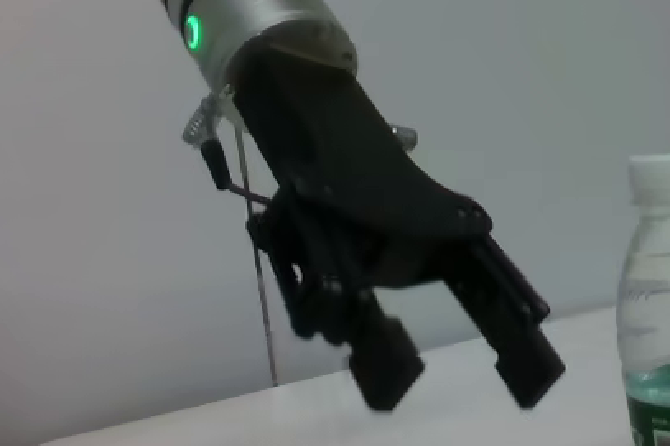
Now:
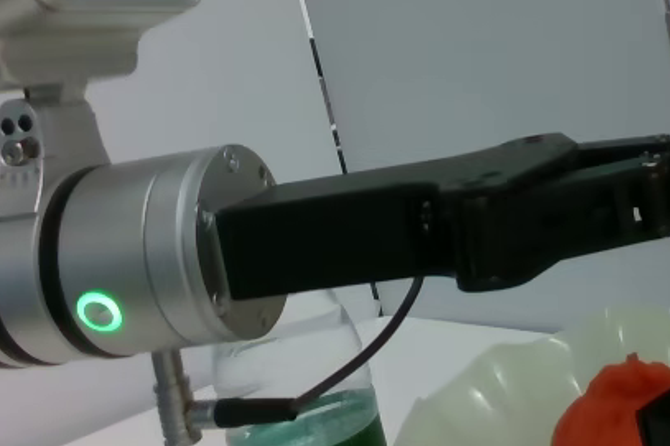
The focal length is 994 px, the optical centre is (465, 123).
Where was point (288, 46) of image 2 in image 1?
[653, 7]
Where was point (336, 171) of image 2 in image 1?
out of view
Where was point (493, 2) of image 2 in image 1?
out of view
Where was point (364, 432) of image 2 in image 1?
out of view
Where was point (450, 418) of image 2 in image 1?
out of view
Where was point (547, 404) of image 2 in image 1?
out of view
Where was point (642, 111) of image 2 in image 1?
out of view
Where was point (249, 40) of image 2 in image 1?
out of view
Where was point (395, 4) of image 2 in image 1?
out of view
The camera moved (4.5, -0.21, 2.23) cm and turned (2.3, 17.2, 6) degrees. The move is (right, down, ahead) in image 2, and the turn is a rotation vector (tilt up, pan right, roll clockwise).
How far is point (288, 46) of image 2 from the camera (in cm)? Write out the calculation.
Same point in image 1: (653, 7)
Lens distortion: small
Without the rotation = (653, 7) rotated by (-2.3, -17.2, -6) degrees = (341, 45)
Parallax in x = 341 - 288 = 53 px
Pixels from centre = 341 - 465 = -124 px
Depth = (focal length × move right - pixels from centre × move ahead) / parallax = (994 × 4.5 - (-124) × 2.23) / 53 = (4473 - (-276.52)) / 53 = 4749.52 / 53 = 89.6 cm
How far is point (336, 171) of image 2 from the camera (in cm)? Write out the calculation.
Same point in image 1: out of view, so can't triangulate
Estimated depth ≈ 92.8 cm
